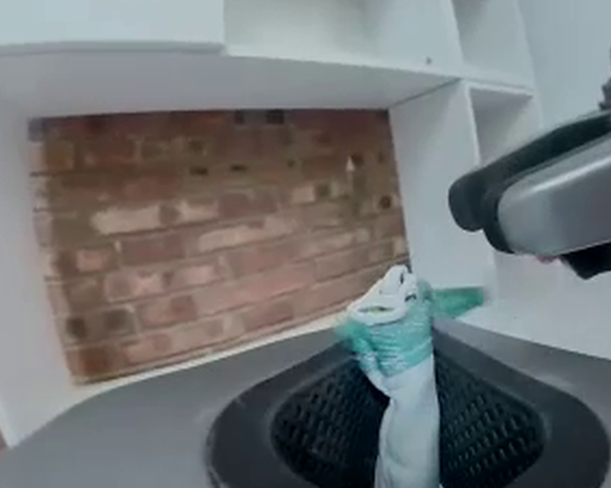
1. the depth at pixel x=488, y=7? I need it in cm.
59.3 cm
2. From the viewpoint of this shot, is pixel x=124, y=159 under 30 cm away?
No
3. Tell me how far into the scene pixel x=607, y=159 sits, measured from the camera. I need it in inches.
2.7 in
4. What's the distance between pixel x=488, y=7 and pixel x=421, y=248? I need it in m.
0.640 m
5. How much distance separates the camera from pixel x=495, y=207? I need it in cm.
9.2 cm
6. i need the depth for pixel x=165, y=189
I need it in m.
0.608 m
